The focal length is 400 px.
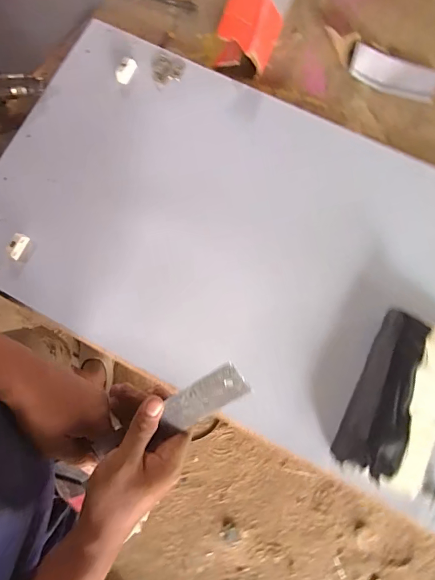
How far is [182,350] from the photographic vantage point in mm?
611

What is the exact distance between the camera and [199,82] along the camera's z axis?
24.67 inches

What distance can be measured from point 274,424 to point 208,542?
1.039 meters

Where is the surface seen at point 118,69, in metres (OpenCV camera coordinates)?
(-0.161, -0.358, 0.614)

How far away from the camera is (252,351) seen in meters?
0.613

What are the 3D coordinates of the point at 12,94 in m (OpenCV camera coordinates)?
(-0.329, -0.315, 0.601)

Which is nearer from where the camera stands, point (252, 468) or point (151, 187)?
point (151, 187)

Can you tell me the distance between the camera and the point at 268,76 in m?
0.650

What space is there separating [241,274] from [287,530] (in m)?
1.155

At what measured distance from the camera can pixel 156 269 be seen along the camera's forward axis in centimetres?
61.0

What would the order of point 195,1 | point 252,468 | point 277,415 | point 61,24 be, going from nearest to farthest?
1. point 277,415
2. point 195,1
3. point 61,24
4. point 252,468

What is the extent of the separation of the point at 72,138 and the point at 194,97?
0.208m

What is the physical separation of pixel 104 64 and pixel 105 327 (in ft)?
1.411

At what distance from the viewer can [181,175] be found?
61.7 centimetres

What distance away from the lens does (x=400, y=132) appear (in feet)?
2.142

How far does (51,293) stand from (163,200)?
22.2 cm

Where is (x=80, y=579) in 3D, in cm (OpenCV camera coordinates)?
(-11.7, 24.6, 35.1)

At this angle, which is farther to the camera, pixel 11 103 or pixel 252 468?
pixel 252 468

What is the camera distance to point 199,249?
0.612 meters

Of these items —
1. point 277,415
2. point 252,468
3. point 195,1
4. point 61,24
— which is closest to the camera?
point 277,415

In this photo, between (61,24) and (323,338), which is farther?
(61,24)

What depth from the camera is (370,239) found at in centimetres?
61.0

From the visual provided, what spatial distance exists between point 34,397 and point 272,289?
14.32 inches
